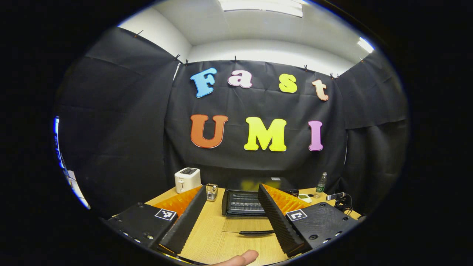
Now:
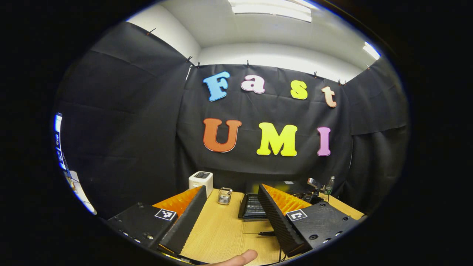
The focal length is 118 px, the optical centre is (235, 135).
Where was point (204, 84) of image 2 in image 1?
[191, 81]
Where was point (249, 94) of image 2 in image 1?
[236, 89]
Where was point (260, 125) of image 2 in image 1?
[247, 119]
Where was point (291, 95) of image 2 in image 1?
[279, 89]
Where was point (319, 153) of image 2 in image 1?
[310, 147]
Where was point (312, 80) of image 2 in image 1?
[301, 74]
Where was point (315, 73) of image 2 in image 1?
[305, 66]
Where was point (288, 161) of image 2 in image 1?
[278, 156]
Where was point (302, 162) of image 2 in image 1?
[292, 157]
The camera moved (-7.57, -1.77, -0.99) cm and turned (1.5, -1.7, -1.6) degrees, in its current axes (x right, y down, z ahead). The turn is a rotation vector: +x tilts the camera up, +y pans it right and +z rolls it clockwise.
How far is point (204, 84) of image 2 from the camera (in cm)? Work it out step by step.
Match in image 1: (191, 81)
Lens distortion: too large to triangulate
Depth ≈ 100.3 cm
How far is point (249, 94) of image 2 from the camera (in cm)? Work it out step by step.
Match in image 1: (236, 89)
Lens distortion: too large to triangulate
Depth ≈ 97.6 cm
